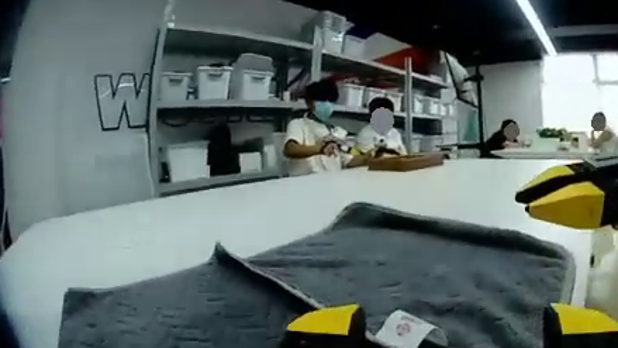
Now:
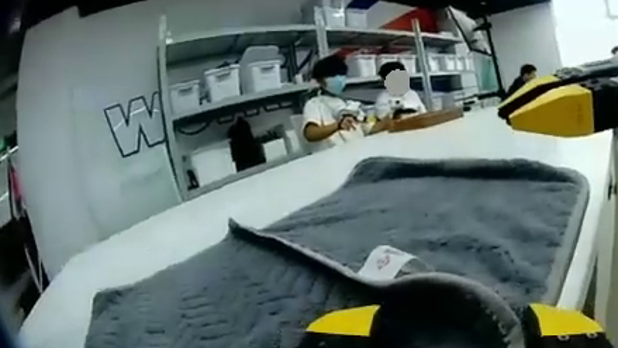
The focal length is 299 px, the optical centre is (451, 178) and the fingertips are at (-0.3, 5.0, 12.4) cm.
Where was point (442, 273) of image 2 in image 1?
out of view
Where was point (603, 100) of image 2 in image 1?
[612, 200]
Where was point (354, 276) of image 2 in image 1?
[372, 338]
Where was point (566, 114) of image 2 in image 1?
[580, 211]
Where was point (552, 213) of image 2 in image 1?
[546, 288]
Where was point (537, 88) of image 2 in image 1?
[554, 179]
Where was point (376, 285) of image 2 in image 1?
out of view
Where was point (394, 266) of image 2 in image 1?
[416, 335]
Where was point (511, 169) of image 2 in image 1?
[504, 239]
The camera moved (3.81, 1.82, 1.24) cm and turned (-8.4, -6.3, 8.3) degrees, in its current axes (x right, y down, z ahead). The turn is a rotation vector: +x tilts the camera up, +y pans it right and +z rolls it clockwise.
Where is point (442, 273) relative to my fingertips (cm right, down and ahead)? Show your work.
Match in image 1: out of view, so can't triangulate
Estimated depth ≈ 12.0 cm
Right of the camera = (x − centre x) × depth / focal length = (442 − 451) × 12.0 / 299 = -0.4 cm
Down from the camera = (y − centre y) × depth / focal length = (273 − 178) × 12.0 / 299 = 3.8 cm
From the fingertips = (right, down, depth) − fingertips = (-0.4, 3.8, 12.0) − (-0.3, 5.0, 12.4) = (-0.1, -1.2, -0.4) cm
Between the fingers? maybe
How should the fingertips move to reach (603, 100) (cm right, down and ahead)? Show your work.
Match in image 1: (612, 200)
Lens distortion: too large to triangulate
Estimated depth ≈ 14.4 cm
Right of the camera ≈ 8.2 cm
Down from the camera ≈ -4.2 cm
From the fingertips = (right, down, depth) − fingertips = (8.2, -4.2, 14.4) − (-0.3, 5.0, 12.4) = (8.5, -9.2, 2.0) cm
Between the fingers? no
